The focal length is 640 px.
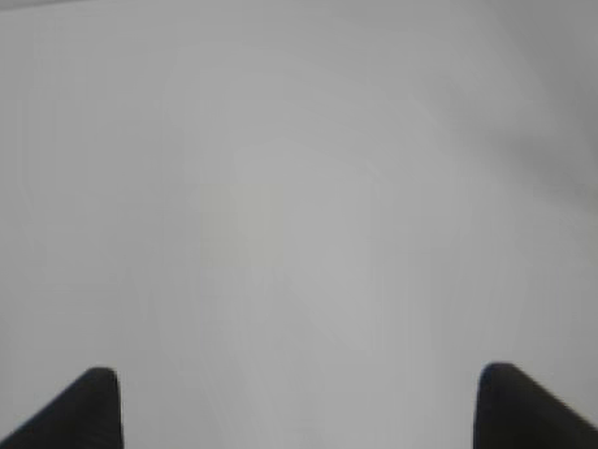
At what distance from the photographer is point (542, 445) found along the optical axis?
9.1 cm

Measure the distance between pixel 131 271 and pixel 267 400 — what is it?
0.137m

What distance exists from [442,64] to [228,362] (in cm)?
34.3

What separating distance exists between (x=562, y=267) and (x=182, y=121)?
320mm

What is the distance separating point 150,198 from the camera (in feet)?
1.601

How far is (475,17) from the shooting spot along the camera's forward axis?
2.045ft

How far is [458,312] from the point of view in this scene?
41.3 cm

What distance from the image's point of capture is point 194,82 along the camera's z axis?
1.900ft

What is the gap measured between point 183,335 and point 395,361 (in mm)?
135

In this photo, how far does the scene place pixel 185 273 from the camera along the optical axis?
17.36 inches

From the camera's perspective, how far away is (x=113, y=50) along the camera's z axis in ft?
2.021

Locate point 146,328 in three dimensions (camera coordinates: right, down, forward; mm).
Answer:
(-99, 68, 412)

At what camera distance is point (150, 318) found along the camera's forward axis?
1.370 feet

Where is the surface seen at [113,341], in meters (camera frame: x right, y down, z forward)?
(-0.118, 0.075, 0.406)

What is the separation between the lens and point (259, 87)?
571 millimetres

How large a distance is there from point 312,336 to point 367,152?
17.4 centimetres

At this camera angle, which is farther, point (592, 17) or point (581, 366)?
point (592, 17)

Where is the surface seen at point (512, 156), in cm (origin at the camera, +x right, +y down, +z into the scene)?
(16.6, -5.3, 50.2)

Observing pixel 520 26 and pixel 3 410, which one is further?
pixel 520 26

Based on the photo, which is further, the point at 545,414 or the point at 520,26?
the point at 520,26

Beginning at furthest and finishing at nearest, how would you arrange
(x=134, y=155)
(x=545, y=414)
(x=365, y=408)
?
1. (x=134, y=155)
2. (x=365, y=408)
3. (x=545, y=414)

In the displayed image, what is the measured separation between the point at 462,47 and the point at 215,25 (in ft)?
0.788

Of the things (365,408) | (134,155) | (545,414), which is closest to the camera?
(545,414)
